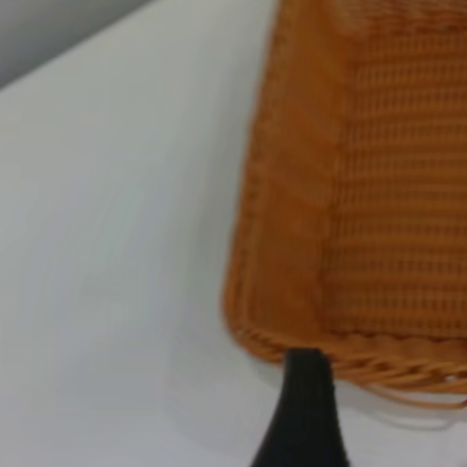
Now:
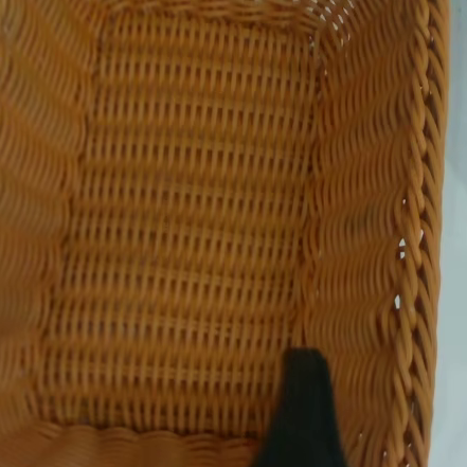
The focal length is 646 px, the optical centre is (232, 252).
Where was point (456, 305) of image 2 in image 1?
out of view
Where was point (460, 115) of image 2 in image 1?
out of view
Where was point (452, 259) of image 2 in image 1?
out of view
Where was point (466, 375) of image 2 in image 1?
out of view
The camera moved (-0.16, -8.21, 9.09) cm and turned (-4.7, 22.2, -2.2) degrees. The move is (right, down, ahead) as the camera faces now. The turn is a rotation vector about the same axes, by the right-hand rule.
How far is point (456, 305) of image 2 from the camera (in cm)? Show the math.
Same point in image 1: out of view, so can't triangulate
Depth by eye ≈ 38.7 cm
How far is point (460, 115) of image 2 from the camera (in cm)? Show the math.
Same point in image 1: out of view, so can't triangulate
Depth by eye ≈ 40.7 cm
